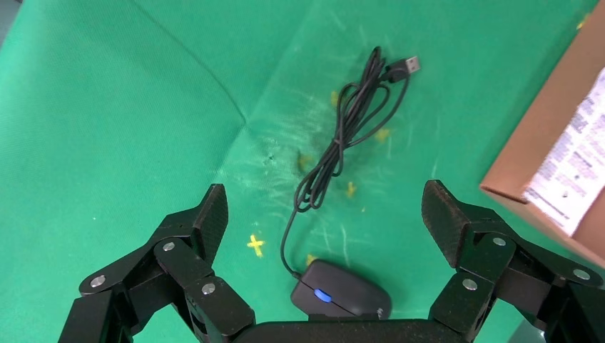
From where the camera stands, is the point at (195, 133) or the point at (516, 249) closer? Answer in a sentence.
The point at (516, 249) is in front.
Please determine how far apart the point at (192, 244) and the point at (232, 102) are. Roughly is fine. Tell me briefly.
Looks like 0.15 meters.
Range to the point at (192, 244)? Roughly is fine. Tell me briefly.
Somewhere near 0.11 meters.
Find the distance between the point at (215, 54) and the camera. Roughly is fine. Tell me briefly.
Roughly 0.23 meters from the viewpoint.
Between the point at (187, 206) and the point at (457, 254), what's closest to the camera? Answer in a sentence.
Pretty sure it's the point at (457, 254).
